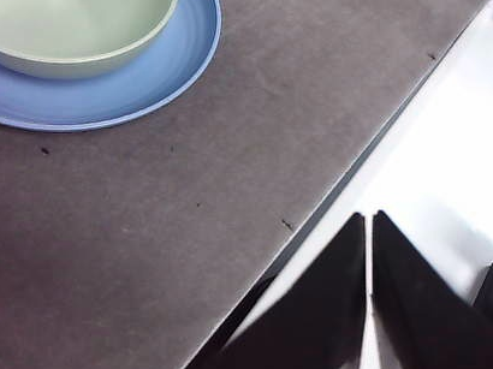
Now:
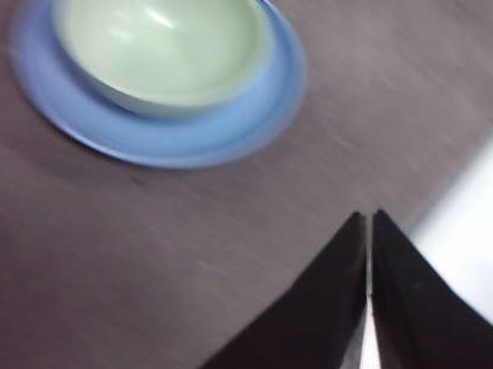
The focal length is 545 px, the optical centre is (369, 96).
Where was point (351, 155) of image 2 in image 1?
[282, 101]
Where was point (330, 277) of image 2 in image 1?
on the gripper
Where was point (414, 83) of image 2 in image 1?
[345, 20]
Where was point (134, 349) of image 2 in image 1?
[53, 324]
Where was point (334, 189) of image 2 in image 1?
[265, 137]
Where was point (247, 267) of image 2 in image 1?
[174, 227]
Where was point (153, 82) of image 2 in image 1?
[50, 38]
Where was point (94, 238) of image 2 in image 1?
out of view
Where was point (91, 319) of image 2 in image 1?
[3, 298]
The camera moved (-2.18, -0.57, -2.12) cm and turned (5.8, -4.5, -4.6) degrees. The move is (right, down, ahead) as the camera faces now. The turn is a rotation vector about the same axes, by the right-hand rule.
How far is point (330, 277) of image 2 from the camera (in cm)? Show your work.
In image 1: it moves with the camera, so can't triangulate
Depth by eye ≈ 9.2 cm
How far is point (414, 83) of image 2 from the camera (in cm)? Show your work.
In image 1: (345, 20)
Lens distortion: small
Without the rotation = (345, 20) rotated by (-5.8, 4.5, 4.6) degrees = (392, 76)
Shift in x = 392 − 414 = -22 px
Pixels from centre = 392 − 369 = 23 px
Depth = (focal length × move right − pixels from centre × move ahead) / shift = (545 × (-2.18) − 23 × (-2.12)) / (-22) = (-1188.1 − (-48.76)) / (-22) = -1139.34 / (-22) = 51.8 cm
